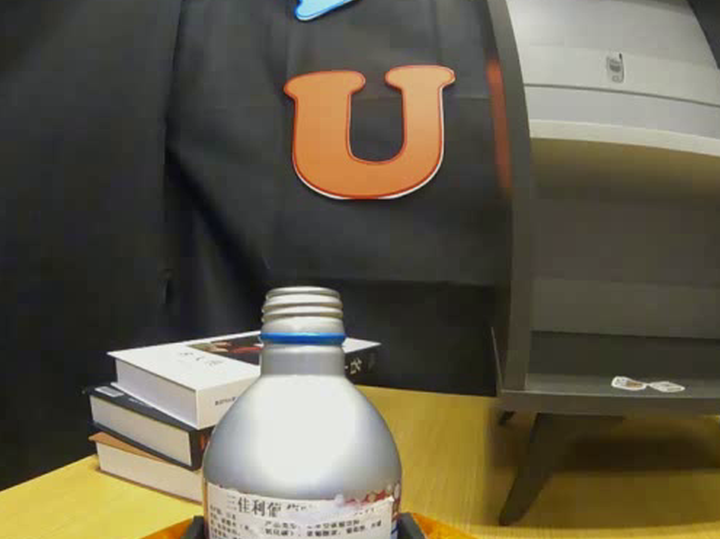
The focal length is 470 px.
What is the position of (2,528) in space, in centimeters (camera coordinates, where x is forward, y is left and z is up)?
(22.9, 28.0, -22.5)

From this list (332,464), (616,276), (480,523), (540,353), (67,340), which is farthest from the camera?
(67,340)

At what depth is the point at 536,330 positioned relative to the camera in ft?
1.74

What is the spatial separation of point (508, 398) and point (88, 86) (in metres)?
0.87

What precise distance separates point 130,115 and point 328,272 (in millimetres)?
502

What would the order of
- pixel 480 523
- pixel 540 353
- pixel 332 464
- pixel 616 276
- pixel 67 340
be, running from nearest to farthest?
pixel 332 464 < pixel 480 523 < pixel 540 353 < pixel 616 276 < pixel 67 340

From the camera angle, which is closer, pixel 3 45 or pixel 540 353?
pixel 540 353

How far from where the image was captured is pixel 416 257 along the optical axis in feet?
2.39

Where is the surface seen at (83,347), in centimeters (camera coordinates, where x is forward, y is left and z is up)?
(69.5, 47.9, -14.6)

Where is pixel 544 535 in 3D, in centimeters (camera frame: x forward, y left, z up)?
(29.7, -15.7, -23.6)

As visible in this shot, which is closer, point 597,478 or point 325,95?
point 597,478

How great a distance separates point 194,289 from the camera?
0.83m

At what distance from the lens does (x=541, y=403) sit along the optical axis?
0.29 meters

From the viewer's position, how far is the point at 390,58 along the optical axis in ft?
2.58

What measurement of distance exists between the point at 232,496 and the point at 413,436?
47.2 centimetres

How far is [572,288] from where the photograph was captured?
51.9 centimetres

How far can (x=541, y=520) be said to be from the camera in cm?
32.0

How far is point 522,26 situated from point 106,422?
2.491 ft

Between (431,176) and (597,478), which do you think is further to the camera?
(431,176)

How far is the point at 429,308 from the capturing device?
726 millimetres

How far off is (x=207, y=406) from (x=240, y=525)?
274mm

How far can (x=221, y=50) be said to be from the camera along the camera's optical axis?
833 millimetres

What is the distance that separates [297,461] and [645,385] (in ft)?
1.00
